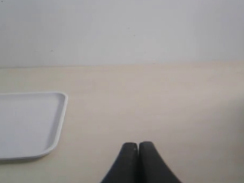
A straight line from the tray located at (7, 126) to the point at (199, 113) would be 0.35 metres long.
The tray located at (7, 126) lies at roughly 0.47 metres from the camera.
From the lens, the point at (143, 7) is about 0.64 metres away.
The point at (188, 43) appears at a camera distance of 0.70 metres.
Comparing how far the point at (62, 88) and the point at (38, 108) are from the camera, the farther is the point at (62, 88).
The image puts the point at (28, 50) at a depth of 0.69 metres.
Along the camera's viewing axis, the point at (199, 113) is 0.50 metres out.
